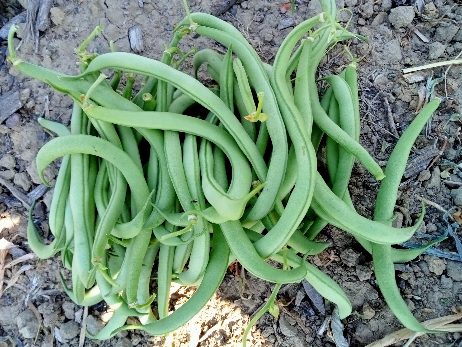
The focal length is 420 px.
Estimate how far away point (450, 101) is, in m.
0.254
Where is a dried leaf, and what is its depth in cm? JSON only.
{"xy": [17, 276], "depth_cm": 26.4}
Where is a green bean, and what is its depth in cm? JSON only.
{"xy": [386, 213], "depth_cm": 22.8}
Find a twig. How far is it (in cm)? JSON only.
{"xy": [435, 158], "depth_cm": 25.0}
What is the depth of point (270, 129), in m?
0.214
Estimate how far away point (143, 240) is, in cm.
21.7
